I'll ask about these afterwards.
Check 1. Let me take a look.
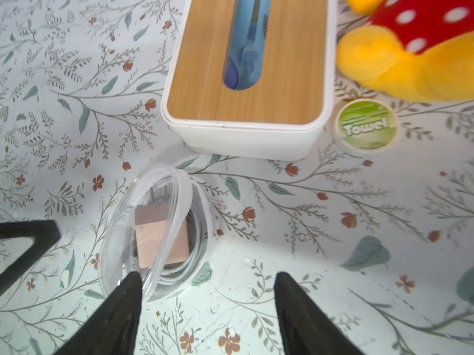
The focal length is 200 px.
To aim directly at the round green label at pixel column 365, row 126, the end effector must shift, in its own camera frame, up.
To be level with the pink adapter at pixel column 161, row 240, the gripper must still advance 6 centimetres.
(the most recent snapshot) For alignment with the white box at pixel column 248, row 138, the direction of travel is right.
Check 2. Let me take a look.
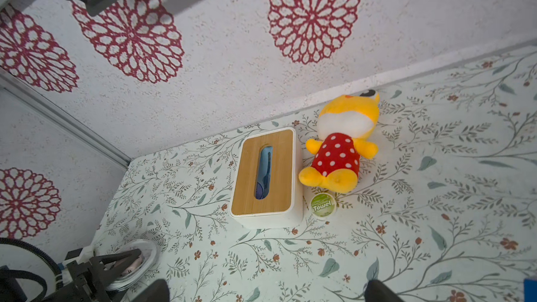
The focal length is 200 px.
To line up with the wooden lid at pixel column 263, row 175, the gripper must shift left.
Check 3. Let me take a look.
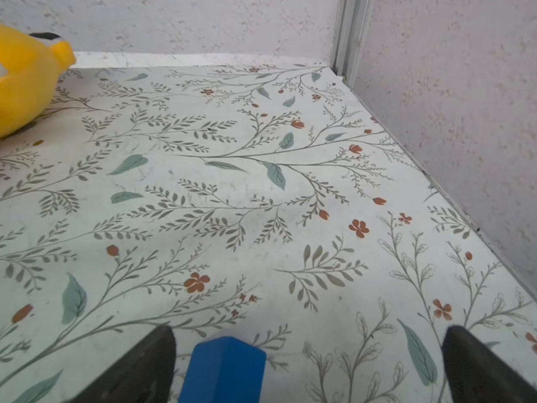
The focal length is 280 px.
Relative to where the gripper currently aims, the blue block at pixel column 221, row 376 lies 4 centimetres to the left and 5 centimetres down.
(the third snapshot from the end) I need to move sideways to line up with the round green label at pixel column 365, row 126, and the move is 13 centimetres to the right.
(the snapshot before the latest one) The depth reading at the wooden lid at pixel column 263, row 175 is 40 centimetres.
